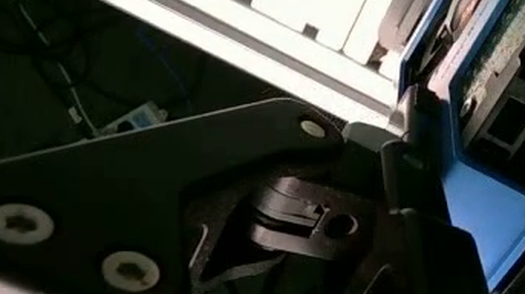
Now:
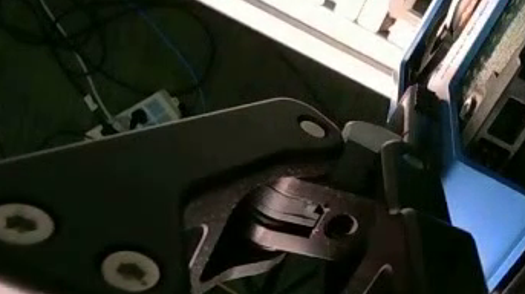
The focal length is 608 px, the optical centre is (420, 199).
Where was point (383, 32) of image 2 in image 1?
[373, 64]
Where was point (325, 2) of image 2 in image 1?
[305, 28]
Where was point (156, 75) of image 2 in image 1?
[144, 87]
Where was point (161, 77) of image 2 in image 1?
[149, 88]
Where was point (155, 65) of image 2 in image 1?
[142, 76]
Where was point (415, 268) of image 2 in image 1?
on the gripper
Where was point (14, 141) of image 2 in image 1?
out of view
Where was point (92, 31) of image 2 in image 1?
[76, 41]
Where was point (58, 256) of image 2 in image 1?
on the gripper
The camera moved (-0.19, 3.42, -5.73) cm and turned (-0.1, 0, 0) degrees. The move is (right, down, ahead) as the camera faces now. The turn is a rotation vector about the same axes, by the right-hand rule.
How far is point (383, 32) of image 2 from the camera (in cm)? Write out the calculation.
Match in image 1: (373, 64)
Lens distortion: small
With the camera's turn undone = (373, 64) rotated by (0.1, 0, 0) degrees = (373, 63)
Shift in y = 63 - 32 = 31 px
Pixels from centre = 63 - 199 = -136 px
Depth = (focal length × move down - pixels from centre × move ahead) / shift = (608 × 3.42 - (-136) × (-5.73)) / 31 = (2079.36 - 779.28) / 31 = 1300.08 / 31 = 41.9 cm
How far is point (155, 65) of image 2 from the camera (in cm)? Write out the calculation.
Match in image 1: (142, 76)
Lens distortion: small
With the camera's turn undone = (142, 76) rotated by (0.1, 0, 0) degrees = (142, 75)
Shift in x = 142 - 155 = -13 px
Pixels from centre = 142 - 420 = -278 px
Depth = (focal length × move right - pixels from centre × move ahead) / shift = (608 × (-0.19) - (-278) × (-5.73)) / (-13) = (-115.52 - 1592.94) / (-13) = -1708.46 / (-13) = 131.4 cm
